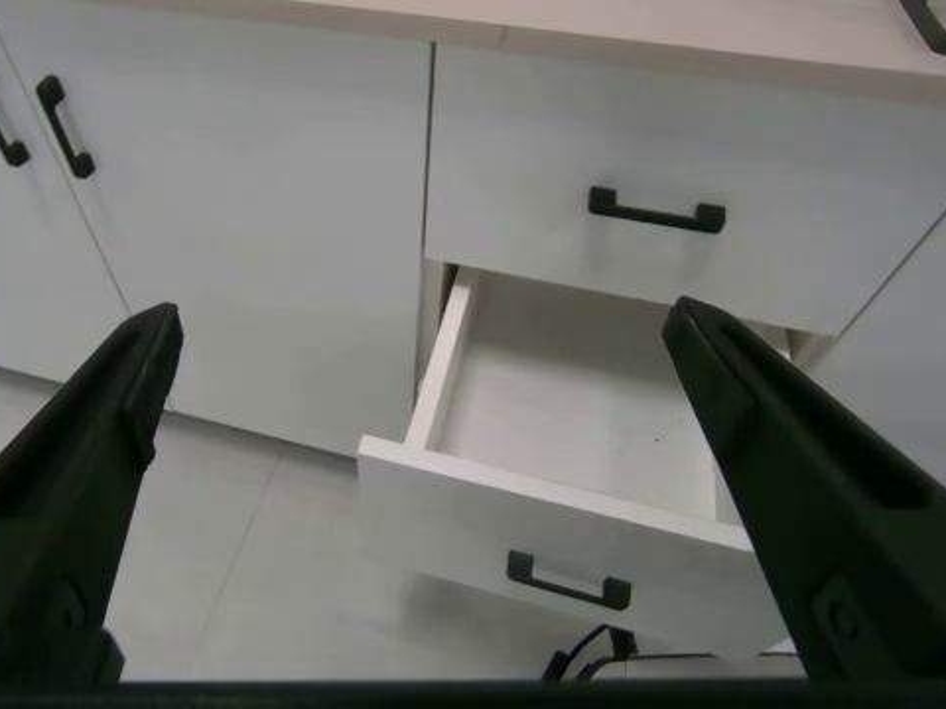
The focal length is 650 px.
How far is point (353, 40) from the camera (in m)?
0.479
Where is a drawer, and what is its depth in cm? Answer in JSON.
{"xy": [832, 174], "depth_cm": 46.2}
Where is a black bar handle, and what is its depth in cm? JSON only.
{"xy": [706, 223], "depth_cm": 49.8}
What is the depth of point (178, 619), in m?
0.924
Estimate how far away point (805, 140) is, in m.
0.449
